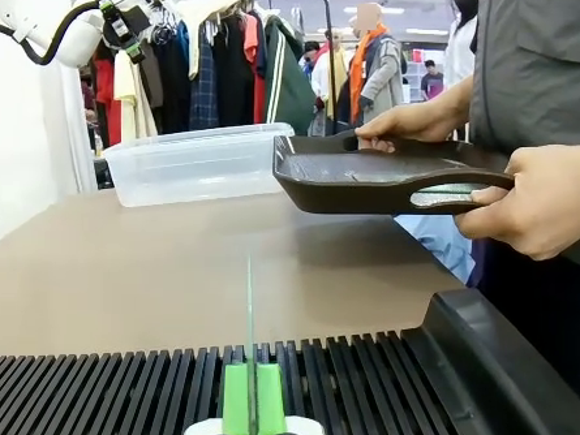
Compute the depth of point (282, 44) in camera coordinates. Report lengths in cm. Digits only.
189.1

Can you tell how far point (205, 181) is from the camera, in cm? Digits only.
77.0

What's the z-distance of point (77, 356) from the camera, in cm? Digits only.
29.8

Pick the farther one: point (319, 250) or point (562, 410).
point (319, 250)

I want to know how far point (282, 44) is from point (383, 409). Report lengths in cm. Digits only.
186.4

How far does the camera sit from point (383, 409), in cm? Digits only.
21.7

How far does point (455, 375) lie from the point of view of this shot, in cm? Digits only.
23.1

